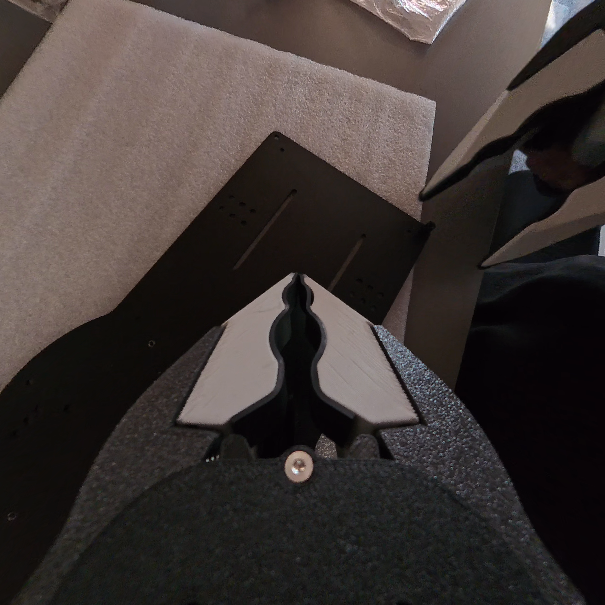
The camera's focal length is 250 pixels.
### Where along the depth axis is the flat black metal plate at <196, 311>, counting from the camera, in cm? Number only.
14.4

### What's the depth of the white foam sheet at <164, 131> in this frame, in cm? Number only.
16.9

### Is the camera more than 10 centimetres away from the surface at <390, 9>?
yes

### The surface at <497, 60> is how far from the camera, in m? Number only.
0.232

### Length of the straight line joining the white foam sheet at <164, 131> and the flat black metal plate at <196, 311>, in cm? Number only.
12.6

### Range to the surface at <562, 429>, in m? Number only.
0.132

